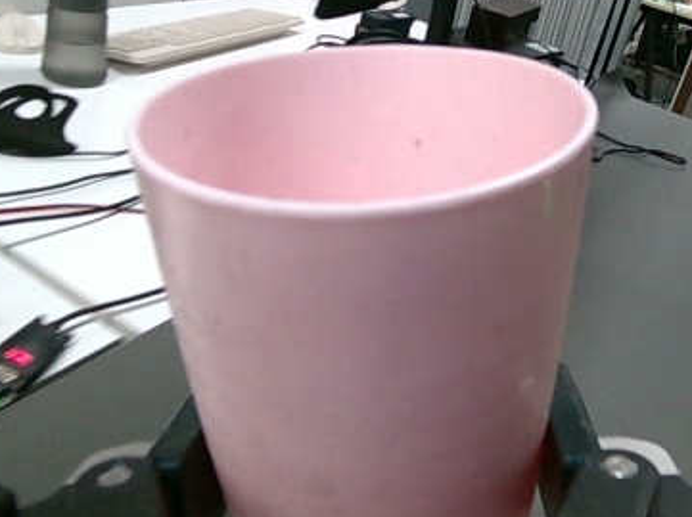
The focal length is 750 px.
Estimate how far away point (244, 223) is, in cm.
8.3
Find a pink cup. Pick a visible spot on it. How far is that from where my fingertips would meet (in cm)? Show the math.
Where the fingertips would meet: pixel (390, 430), depth ≈ 16.4 cm
Pink cup: pixel (365, 209), depth ≈ 8.2 cm
Forward = object depth − fingertip depth = 8.2 − 16.4 = -8.2 cm
Right of the fingertips ≈ 0.2 cm
Down from the fingertips ≈ -5.6 cm
Distance = √(forward² + right² + down²) = √((-8.2)² + 0.2² + (-5.6)²) = 9.9 cm
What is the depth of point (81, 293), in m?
0.58
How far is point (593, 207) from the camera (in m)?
0.96
